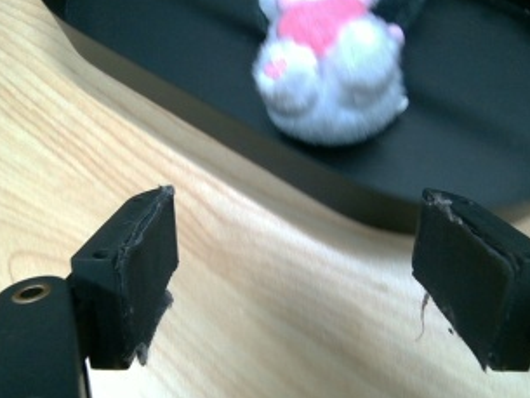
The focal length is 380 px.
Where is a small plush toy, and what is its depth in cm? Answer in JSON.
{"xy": [325, 65], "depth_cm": 12.8}
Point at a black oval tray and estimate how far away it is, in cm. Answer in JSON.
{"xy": [518, 119], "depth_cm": 16.4}
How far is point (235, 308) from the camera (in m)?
0.14
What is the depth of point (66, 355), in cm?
5.1
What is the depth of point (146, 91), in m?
0.18
